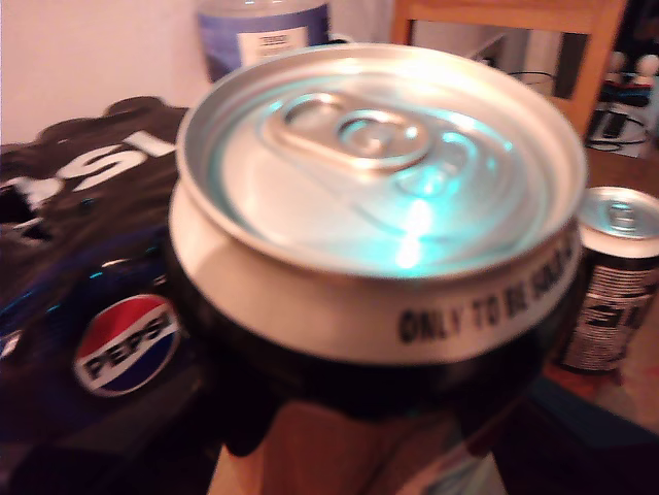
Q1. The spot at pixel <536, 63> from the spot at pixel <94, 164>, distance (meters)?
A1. Just about 1.340 m.

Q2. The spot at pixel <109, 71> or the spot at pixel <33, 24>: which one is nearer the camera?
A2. The spot at pixel <33, 24> is closer to the camera.

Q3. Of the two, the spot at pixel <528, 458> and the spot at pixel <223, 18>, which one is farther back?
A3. The spot at pixel <223, 18> lies farther out.

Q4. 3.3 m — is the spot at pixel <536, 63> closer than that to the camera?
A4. yep

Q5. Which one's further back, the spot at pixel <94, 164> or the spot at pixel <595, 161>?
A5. The spot at pixel <595, 161> is the more distant one.

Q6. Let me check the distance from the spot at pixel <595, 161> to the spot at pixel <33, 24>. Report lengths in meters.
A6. Looks like 0.599 m.

